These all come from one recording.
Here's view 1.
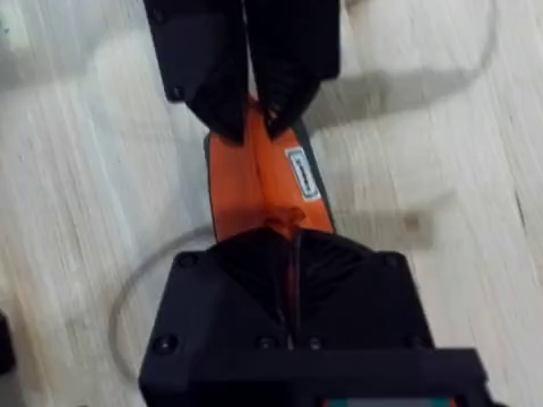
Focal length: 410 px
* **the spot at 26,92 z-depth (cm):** 32.7
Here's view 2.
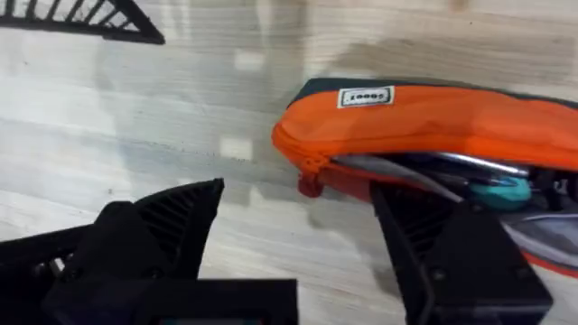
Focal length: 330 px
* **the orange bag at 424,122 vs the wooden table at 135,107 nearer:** orange bag
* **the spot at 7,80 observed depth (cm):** 35.7
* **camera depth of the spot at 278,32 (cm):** 27.4
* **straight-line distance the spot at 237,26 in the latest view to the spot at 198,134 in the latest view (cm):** 10.5
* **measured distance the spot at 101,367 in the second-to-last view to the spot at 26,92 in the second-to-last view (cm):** 22.2
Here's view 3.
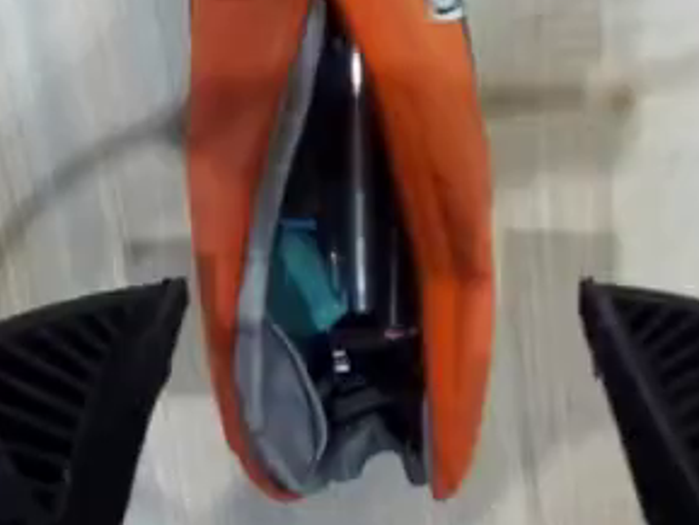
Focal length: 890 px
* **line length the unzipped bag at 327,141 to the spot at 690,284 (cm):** 15.9
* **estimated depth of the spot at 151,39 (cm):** 31.7
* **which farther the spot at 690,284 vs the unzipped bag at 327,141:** spot at 690,284
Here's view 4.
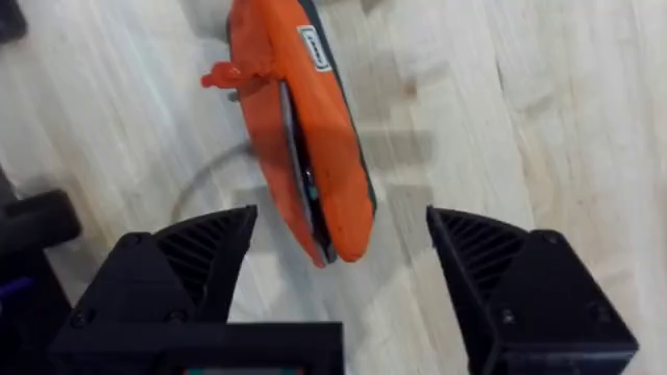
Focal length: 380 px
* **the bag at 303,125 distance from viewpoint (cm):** 25.5
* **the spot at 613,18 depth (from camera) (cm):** 35.6
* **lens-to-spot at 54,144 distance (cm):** 33.3
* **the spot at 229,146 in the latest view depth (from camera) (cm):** 34.6
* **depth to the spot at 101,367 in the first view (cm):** 32.8
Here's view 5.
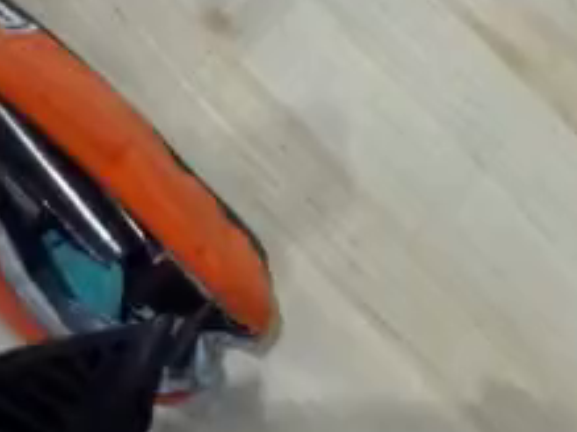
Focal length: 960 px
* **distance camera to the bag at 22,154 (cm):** 37.1
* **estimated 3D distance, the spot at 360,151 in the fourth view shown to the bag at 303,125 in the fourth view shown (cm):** 10.7
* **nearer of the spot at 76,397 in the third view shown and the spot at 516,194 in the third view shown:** spot at 76,397 in the third view shown
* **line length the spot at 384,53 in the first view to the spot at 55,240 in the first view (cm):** 29.3
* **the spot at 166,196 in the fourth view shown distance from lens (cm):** 34.9
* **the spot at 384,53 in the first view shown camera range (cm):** 31.8
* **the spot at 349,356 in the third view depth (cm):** 31.9
